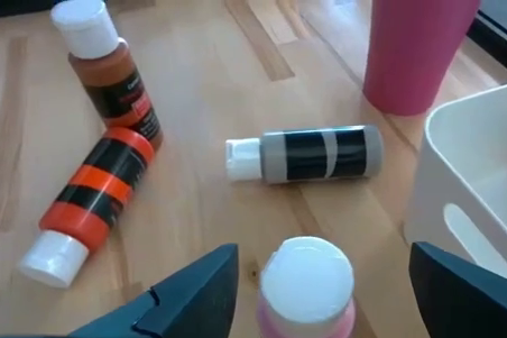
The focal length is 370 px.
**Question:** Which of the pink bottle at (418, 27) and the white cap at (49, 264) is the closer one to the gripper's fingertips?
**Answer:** the white cap

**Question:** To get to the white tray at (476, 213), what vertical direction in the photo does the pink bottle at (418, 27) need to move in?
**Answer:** down

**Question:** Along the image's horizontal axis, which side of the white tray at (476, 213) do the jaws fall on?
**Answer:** left

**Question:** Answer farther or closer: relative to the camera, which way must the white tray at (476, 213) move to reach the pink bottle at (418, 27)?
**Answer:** farther

